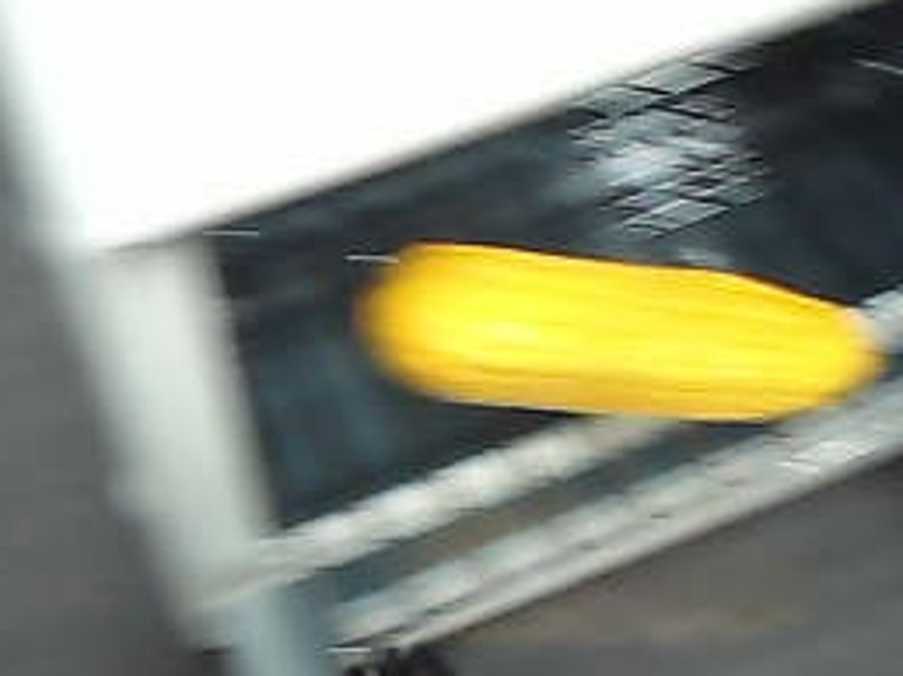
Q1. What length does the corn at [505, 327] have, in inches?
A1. 5.5 inches

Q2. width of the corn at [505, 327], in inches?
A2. 1.6 inches

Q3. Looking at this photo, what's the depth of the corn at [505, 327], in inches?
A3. 16.3 inches

